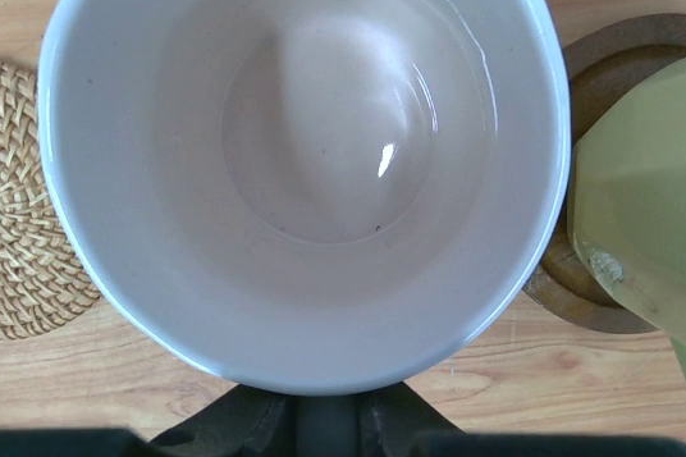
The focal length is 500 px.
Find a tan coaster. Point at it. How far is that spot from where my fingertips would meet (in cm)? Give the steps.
Where the fingertips would meet: at (331, 346), depth ≈ 14.9 cm
Tan coaster: at (19, 284), depth ≈ 18.2 cm
Ahead = object depth - fingertip depth = 18.2 - 14.9 = 3.3 cm
Right of the fingertips ≈ -11.6 cm
Down from the fingertips ≈ -1.8 cm
Distance = √(ahead² + right² + down²) = √(3.3² + (-11.6)² + (-1.8)²) = 12.2 cm
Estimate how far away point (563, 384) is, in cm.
20.1
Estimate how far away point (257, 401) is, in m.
0.09
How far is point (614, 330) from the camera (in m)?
0.19
